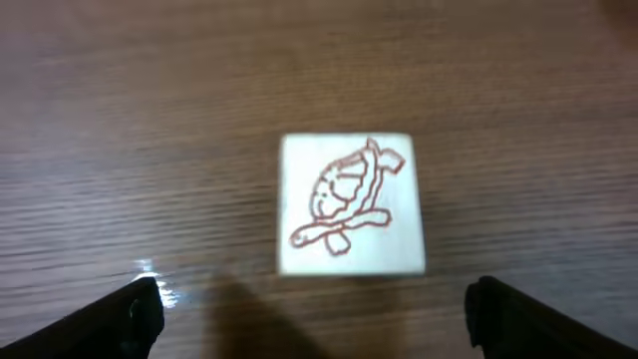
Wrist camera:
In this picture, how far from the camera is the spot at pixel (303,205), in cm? About 6.8 centimeters from the camera.
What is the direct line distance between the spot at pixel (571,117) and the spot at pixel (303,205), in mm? About 141 millimeters apart.
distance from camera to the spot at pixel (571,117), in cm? 14.2 centimeters or so.
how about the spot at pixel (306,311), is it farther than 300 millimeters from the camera No
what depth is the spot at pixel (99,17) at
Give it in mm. Roughly 154 millimeters.
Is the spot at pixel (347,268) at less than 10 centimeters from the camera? Yes
